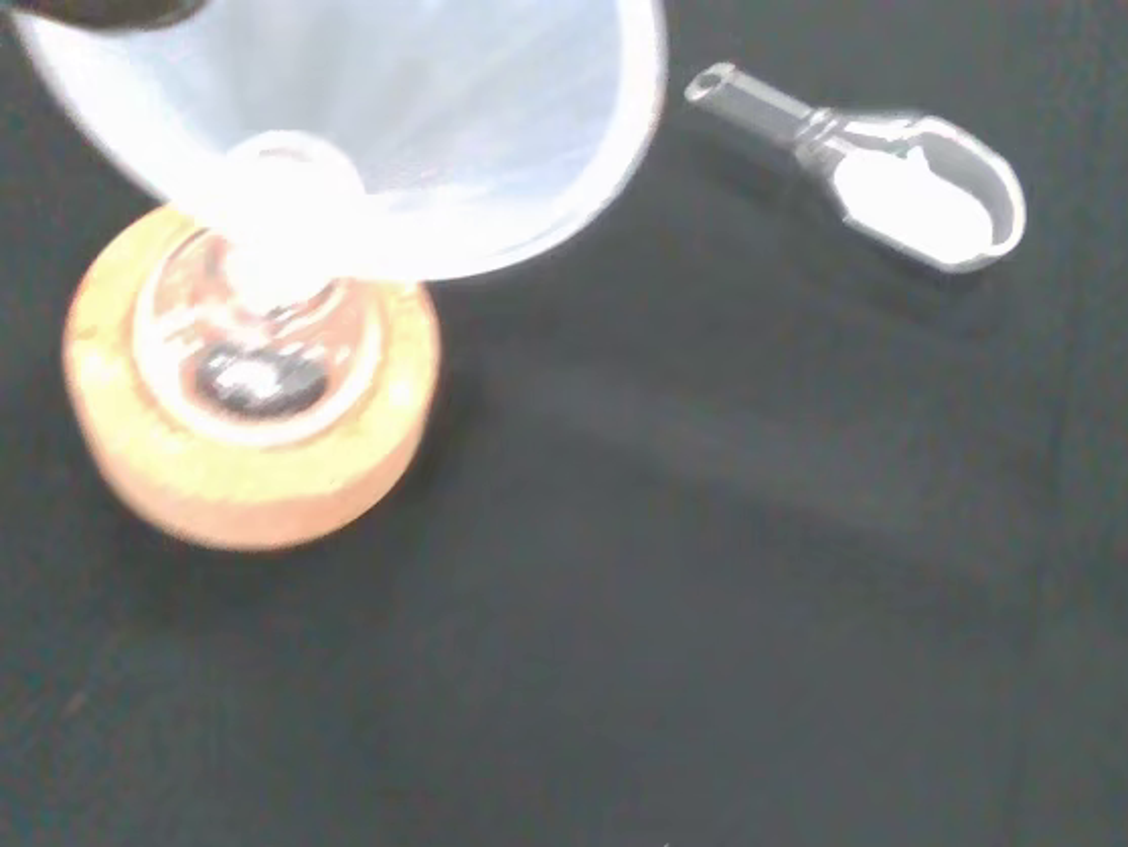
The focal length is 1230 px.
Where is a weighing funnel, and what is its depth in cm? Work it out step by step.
Location: (890, 179)
Endpoints: (703, 72), (1021, 238)
Size in pixels = √((1021 - 703)² + (238 - 72)²) = 359 px
Physical size ≈ 11.0 cm
Distance from the camera = focal length × physical size / size in pixels = 1230 × 11.0 / 359 = 37.7 cm
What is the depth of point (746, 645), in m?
0.318
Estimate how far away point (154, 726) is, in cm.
27.3
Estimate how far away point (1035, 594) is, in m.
0.348
